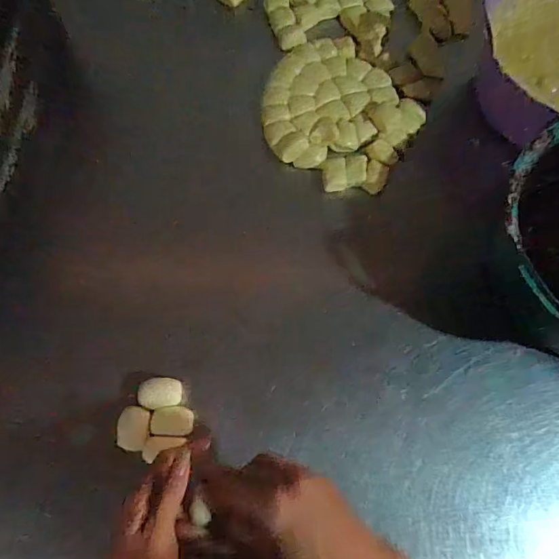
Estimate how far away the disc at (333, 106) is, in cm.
62.3
